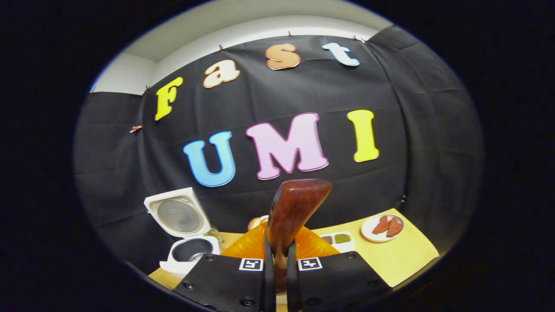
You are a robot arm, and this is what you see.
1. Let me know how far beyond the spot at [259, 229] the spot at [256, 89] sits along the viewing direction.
53.0 cm.
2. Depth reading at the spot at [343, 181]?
66.4 cm.
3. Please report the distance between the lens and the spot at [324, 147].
65.4 cm.
